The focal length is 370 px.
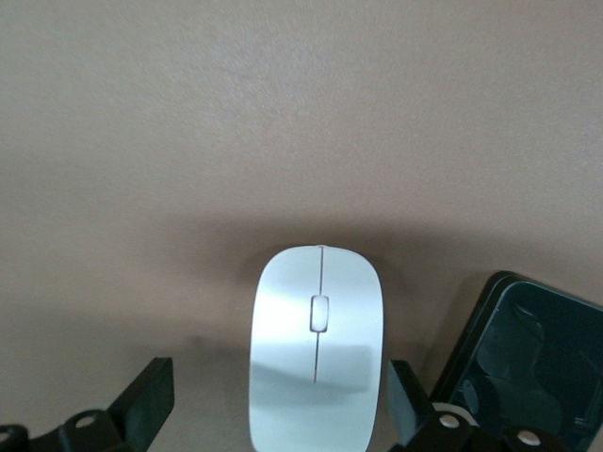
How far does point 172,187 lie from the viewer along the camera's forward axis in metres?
0.165

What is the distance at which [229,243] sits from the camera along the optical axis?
170 mm

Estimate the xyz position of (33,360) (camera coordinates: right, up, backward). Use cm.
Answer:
(-13.7, -6.6, -18.3)

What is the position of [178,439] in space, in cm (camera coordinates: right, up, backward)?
(-6.7, -11.1, -19.2)

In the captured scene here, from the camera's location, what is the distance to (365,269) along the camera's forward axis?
6.04 inches

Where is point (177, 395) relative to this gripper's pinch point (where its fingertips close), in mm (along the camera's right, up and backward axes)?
(-55, -23, -22)

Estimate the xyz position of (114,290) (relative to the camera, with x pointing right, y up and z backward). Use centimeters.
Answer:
(-9.2, -2.9, -17.5)

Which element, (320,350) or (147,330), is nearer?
(320,350)

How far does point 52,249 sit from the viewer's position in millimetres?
171

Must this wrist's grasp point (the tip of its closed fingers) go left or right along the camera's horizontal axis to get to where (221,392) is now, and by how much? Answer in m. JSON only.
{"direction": "left", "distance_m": 0.032}

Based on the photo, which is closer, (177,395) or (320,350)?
(320,350)

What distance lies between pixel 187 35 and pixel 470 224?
0.149m

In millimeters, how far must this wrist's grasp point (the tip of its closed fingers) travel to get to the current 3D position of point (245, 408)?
43

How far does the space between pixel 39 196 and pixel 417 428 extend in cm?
18.2

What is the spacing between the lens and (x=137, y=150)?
16.1cm

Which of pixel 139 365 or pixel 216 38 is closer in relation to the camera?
pixel 216 38

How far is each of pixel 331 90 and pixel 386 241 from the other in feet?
0.234

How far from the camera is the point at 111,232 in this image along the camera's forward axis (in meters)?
0.169

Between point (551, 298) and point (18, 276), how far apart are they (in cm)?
24.6

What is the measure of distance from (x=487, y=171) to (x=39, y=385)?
0.244 metres

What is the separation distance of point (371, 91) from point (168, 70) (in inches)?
3.43

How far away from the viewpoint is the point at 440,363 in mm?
182

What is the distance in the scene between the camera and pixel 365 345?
15.3 cm

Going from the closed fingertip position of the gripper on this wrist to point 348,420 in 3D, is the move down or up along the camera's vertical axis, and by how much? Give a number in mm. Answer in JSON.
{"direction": "down", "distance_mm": 21}

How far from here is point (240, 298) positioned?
0.576 ft
